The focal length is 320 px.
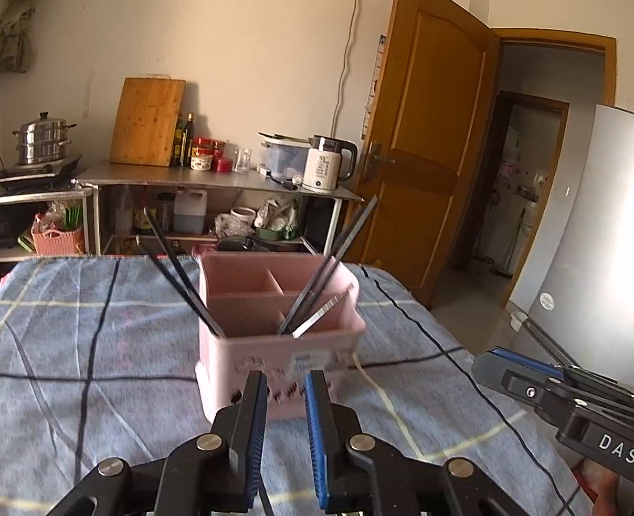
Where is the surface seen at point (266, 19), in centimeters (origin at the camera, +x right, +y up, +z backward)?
(-22.0, 124.8, -132.5)

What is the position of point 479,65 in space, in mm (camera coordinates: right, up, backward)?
(952, 1135, -1452)

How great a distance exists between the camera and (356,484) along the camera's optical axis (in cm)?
6.3

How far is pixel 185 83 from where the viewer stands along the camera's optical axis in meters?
1.293

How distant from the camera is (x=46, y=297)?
360mm

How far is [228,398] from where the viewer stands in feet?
0.882

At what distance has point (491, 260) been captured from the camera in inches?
136.35

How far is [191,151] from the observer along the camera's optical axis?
143.7 cm

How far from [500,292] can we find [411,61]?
2625mm

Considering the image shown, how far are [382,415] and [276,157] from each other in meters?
1.333

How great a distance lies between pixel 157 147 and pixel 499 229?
11.745 feet

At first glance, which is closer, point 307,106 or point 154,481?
point 154,481

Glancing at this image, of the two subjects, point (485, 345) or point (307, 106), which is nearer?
point (307, 106)

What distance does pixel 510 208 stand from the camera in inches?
131.74

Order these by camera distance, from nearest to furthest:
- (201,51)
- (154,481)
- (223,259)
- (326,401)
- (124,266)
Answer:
(154,481)
(326,401)
(223,259)
(124,266)
(201,51)

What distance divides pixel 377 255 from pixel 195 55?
1.422 meters

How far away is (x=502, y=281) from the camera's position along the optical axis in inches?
133.56

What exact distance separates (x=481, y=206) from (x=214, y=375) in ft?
11.367

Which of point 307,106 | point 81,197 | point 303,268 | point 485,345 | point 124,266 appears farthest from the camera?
point 485,345

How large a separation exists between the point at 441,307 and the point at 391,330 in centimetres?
203.1

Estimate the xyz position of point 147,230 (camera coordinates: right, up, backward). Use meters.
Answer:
(-0.813, 0.152, -1.411)

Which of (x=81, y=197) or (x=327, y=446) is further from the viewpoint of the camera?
(x=81, y=197)

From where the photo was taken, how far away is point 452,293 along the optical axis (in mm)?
2656
